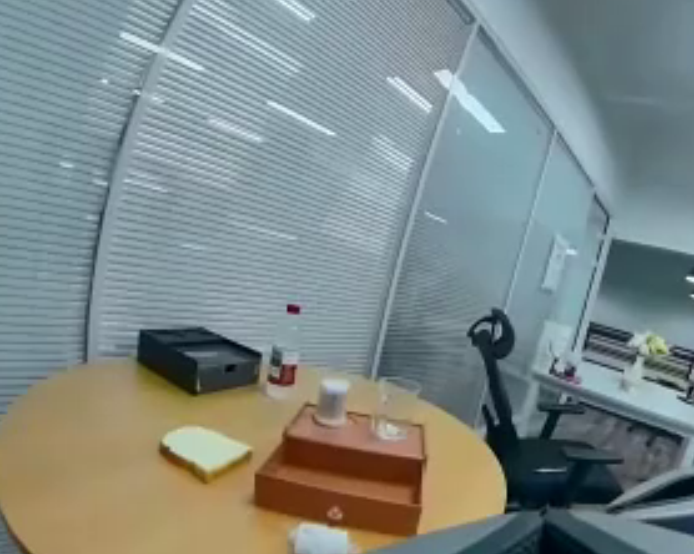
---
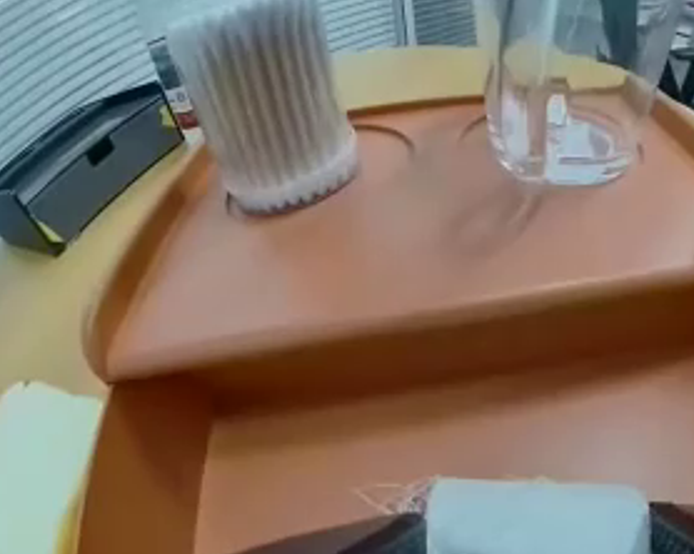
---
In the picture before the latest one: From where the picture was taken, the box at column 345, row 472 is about 2ft away.
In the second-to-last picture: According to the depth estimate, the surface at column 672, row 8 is 5ft from the camera.
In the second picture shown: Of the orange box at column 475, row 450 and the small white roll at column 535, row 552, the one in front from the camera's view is the small white roll.
